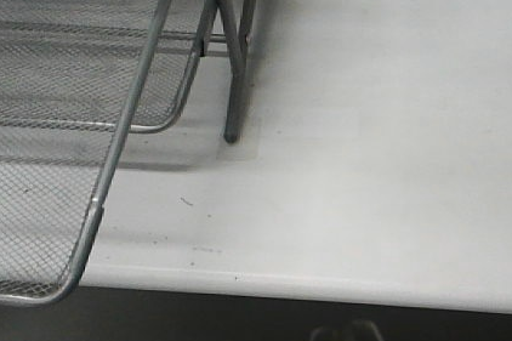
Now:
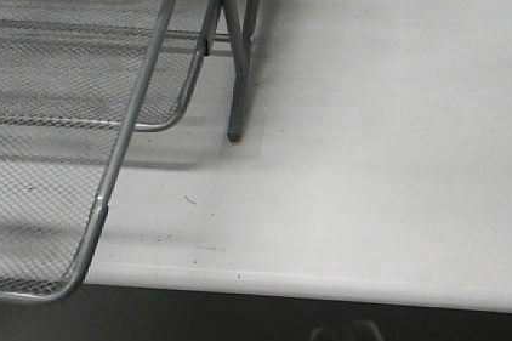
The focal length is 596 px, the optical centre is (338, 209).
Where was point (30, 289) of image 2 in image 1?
[26, 291]
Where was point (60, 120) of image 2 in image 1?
[55, 121]
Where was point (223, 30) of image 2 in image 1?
[219, 31]
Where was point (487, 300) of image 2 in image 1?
[485, 301]
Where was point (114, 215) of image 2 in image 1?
[110, 217]
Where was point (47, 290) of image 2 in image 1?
[43, 292]
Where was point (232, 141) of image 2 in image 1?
[228, 142]
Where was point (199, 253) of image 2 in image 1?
[196, 254]
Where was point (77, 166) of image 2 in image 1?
[72, 168]
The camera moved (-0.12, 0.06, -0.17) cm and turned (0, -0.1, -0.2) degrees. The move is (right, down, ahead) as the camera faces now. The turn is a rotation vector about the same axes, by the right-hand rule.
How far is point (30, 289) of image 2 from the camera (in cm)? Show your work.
In image 1: (26, 291)
Lens distortion: small
With the camera's turn undone = (26, 291) rotated by (0, 0.1, 0.2) degrees = (27, 290)
Shift in x = 27 - 30 = -3 px, too small to triangulate
Depth ≈ 29.6 cm
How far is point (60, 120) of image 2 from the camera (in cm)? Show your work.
In image 1: (55, 121)
Lens distortion: small
With the camera's turn undone = (55, 121) rotated by (0, 0.1, 0.2) degrees = (57, 120)
Shift in x = 57 - 60 = -3 px, too small to triangulate
Depth ≈ 44.5 cm
